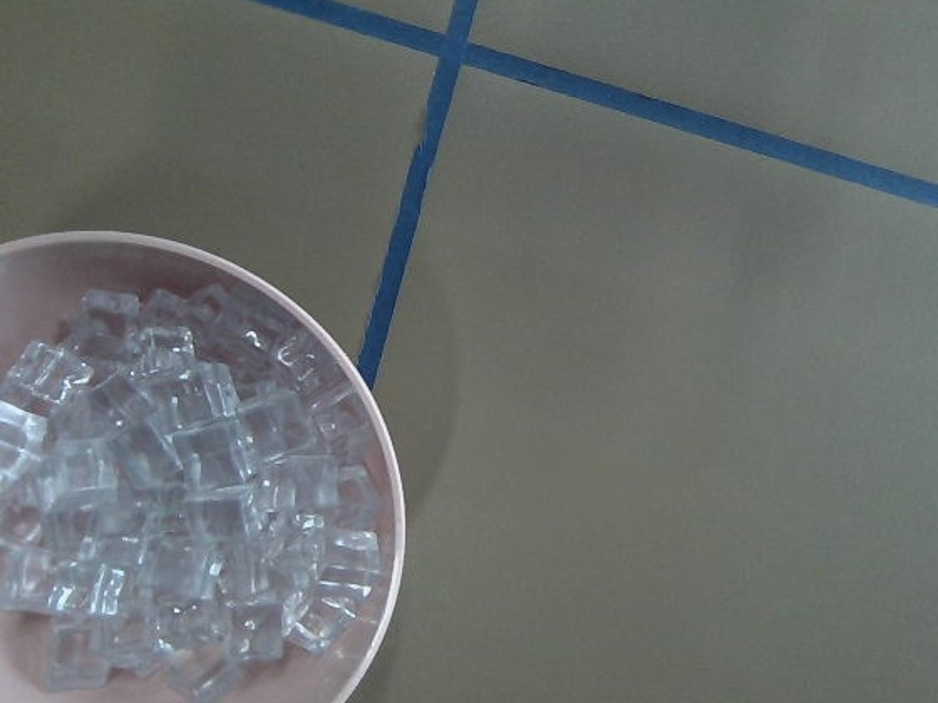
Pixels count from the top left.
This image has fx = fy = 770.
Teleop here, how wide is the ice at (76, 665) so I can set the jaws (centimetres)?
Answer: 2.1
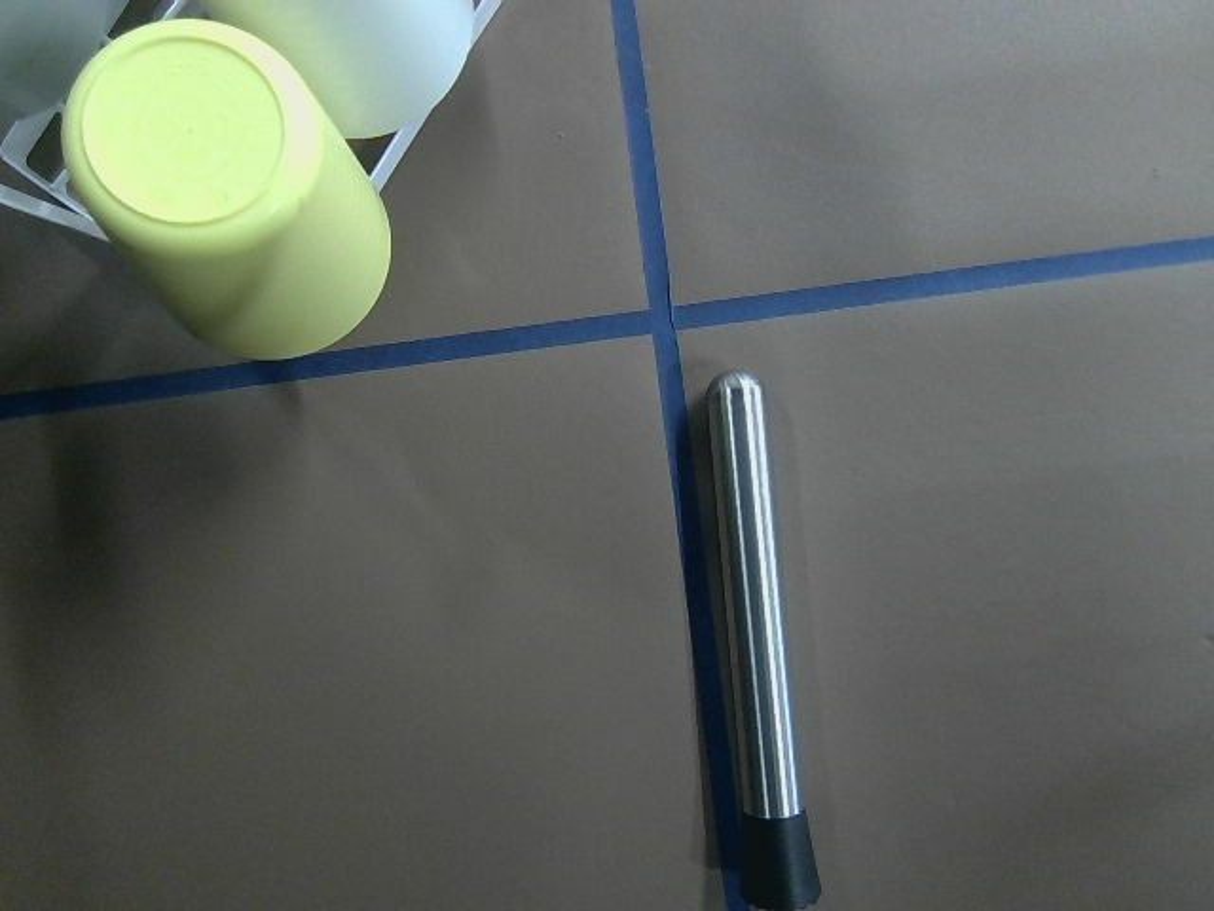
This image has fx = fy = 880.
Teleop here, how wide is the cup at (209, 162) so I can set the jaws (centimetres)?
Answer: 5.8
